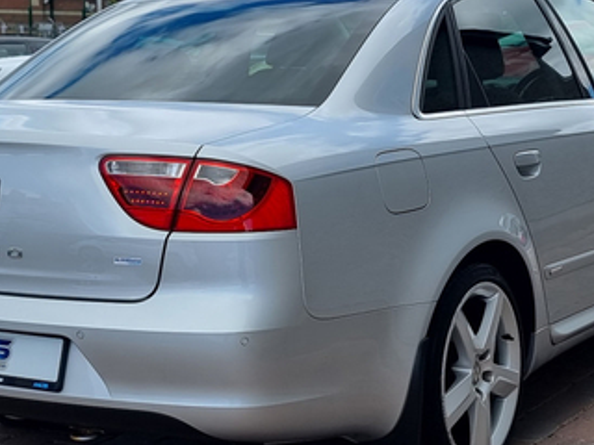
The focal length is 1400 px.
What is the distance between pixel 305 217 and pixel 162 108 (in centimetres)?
66

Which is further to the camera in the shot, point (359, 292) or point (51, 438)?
point (51, 438)

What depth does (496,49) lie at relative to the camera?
4922 mm

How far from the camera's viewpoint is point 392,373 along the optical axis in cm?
398

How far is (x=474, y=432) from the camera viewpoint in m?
4.36

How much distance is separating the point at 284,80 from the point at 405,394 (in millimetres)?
1028

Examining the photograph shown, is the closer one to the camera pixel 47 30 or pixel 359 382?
pixel 359 382

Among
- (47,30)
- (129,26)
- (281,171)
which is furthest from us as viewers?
(47,30)

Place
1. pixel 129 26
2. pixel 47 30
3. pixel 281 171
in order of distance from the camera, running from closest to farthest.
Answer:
pixel 281 171 → pixel 129 26 → pixel 47 30

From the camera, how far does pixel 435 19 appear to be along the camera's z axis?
458 centimetres

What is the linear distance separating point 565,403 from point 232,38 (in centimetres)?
199

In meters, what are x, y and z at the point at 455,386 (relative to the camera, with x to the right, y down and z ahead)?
(0.49, 0.50, 4.29)

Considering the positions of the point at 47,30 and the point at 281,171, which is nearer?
the point at 281,171

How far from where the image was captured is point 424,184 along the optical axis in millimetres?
4132

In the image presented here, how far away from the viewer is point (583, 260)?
5.07 m

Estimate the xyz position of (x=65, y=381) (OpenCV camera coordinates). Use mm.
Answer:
(-625, 429, 3775)

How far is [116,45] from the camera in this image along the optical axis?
476cm

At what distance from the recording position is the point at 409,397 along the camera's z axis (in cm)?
404

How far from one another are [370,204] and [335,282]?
271 mm

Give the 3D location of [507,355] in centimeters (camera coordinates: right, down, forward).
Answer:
(69, 44, 461)

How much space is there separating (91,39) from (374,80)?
3.89 ft

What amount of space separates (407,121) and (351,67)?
0.78ft

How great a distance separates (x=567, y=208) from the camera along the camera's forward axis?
492 centimetres
